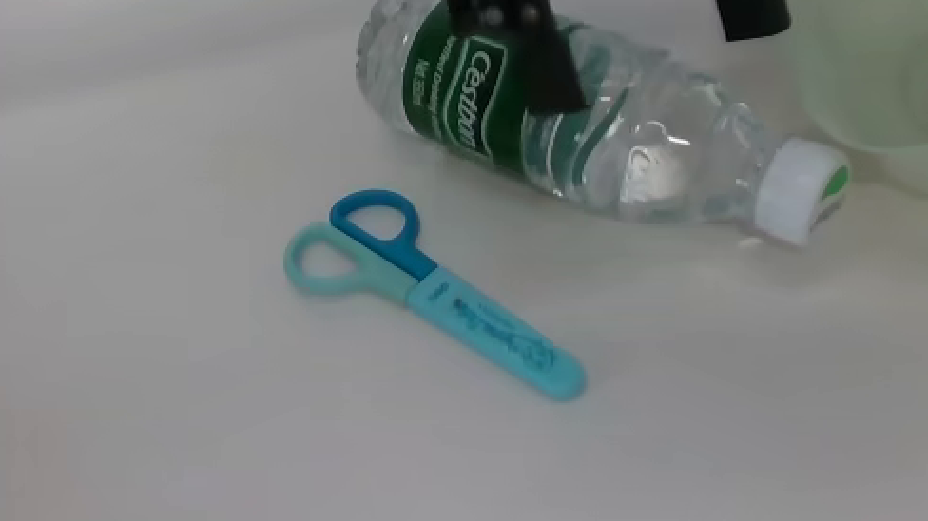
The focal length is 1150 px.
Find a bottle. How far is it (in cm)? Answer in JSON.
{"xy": [662, 149], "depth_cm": 37.1}
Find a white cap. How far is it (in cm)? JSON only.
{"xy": [805, 177], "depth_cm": 35.0}
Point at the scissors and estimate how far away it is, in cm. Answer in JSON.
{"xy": [396, 270], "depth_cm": 39.8}
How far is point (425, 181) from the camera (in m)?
0.437
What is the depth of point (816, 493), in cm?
32.1
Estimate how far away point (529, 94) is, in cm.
34.8
